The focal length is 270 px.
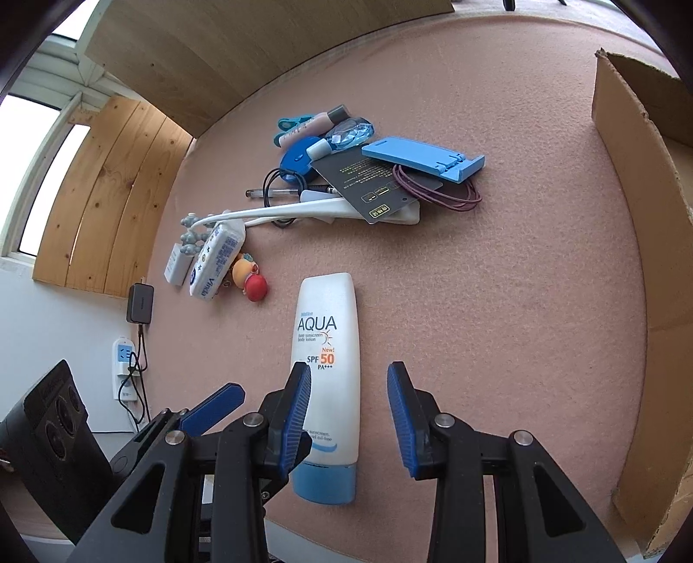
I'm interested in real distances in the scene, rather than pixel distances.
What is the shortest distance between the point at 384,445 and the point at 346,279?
0.10 meters

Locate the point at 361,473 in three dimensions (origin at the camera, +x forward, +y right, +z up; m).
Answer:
(0.145, 0.008, -0.110)

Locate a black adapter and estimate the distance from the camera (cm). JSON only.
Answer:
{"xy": [140, 303], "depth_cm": 34.7}

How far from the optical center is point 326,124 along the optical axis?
0.20 metres

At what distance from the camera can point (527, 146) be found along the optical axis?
12.2 cm

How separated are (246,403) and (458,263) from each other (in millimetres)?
196

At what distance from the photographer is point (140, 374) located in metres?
0.33

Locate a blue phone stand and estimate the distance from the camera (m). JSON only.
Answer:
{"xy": [422, 158], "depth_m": 0.141}

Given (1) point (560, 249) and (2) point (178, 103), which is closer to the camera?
(1) point (560, 249)

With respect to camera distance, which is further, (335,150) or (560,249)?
(335,150)

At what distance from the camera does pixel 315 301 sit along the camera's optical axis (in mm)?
157

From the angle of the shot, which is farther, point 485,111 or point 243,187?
point 243,187

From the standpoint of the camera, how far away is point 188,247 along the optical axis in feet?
0.77

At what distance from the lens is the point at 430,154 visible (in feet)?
0.48

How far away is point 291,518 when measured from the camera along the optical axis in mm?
164

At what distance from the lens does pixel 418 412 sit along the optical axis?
7.9 cm

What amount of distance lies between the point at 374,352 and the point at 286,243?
0.12 metres

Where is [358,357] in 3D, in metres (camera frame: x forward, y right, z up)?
(0.147, 0.006, -0.032)

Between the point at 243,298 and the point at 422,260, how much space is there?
0.16 metres
